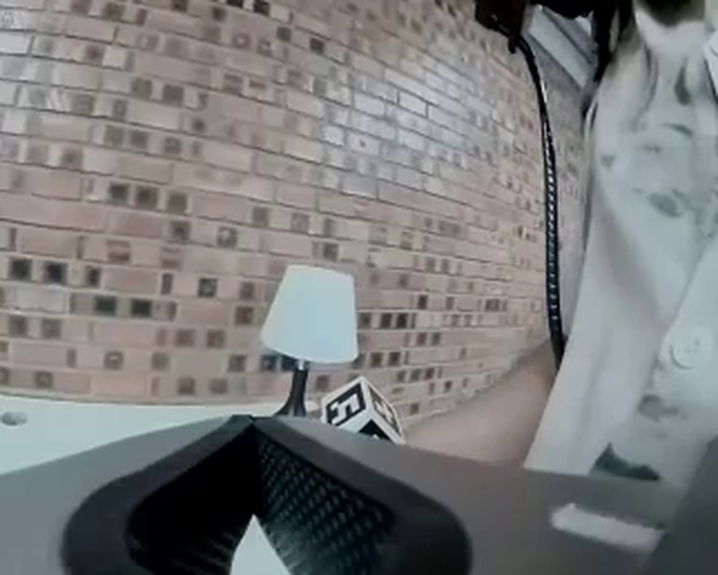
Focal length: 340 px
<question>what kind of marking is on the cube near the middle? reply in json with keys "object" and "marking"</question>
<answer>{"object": "cube", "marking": "black and white blocky pattern, like a printed marker"}</answer>
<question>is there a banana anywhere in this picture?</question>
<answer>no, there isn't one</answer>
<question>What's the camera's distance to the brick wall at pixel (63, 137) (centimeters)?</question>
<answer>Around 45.2 centimetres.</answer>
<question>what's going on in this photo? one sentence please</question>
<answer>a wrist or gripper camera looks past dark gripper parts at a small lamp and a black and white cube in front of a brick wall, with someone in a light patterned shirt on the right.</answer>
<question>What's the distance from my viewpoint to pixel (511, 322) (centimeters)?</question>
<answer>Looks like 148.9 centimetres.</answer>
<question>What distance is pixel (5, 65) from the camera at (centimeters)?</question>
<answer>Looks like 34.0 centimetres.</answer>
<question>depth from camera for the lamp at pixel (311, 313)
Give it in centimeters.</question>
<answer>I'd estimate 68.4 centimetres.</answer>
